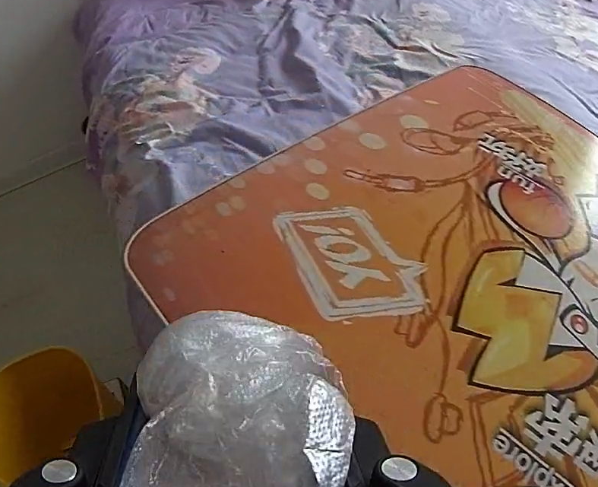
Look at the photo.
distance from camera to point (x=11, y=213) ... 52.7 inches
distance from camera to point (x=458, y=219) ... 11.2 inches
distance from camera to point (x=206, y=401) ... 3.3 inches
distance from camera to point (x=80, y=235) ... 49.4 inches
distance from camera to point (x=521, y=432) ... 7.7 inches
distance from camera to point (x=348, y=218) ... 11.2 inches
